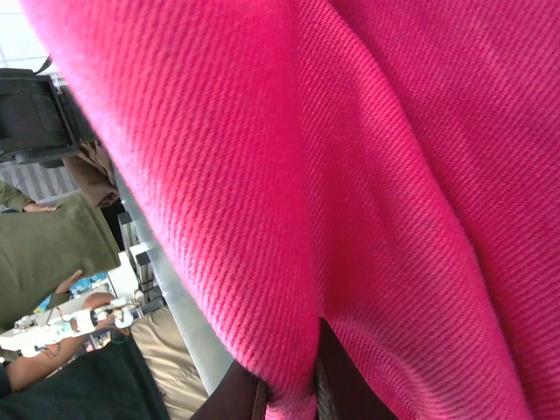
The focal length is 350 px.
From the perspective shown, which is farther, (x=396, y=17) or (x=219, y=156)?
(x=396, y=17)

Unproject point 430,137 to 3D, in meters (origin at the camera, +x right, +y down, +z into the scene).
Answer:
(0.036, -0.018, 0.085)

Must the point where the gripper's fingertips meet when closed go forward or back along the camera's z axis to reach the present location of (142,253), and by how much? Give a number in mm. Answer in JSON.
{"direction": "forward", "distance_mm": 729}

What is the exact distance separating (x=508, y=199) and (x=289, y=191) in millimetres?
51

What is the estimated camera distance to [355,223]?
3.55 inches

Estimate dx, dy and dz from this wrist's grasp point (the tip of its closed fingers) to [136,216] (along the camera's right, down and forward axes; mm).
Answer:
(-322, -23, 649)

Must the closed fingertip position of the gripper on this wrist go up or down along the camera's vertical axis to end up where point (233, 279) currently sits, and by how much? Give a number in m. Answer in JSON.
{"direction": "up", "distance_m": 0.022}

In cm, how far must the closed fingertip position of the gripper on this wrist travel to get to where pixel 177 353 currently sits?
95.1

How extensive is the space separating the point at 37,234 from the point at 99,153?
59.3 cm

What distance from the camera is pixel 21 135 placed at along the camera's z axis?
32.0 cm

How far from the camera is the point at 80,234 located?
46.70 inches

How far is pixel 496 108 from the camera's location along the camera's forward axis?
7.6 cm

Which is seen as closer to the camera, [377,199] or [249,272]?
[249,272]

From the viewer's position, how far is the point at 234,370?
6.5 centimetres

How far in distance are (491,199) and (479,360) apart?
1.50 inches

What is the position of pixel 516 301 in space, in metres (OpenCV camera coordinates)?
(0.055, 0.021, 0.081)

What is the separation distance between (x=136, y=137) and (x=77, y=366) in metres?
1.031

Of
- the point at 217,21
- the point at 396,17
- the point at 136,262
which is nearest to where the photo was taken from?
the point at 217,21

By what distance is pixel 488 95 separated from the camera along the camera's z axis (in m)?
0.076

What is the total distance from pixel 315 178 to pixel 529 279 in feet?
0.182

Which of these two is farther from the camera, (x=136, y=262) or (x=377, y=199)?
(x=136, y=262)

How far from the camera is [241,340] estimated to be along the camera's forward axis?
6.6 centimetres

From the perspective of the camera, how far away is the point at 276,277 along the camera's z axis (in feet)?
0.219

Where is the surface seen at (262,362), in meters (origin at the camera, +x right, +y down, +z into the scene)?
(-0.004, 0.029, 0.066)

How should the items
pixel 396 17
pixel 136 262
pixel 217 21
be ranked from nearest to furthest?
pixel 217 21
pixel 396 17
pixel 136 262

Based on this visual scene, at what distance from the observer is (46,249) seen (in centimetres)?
113.9
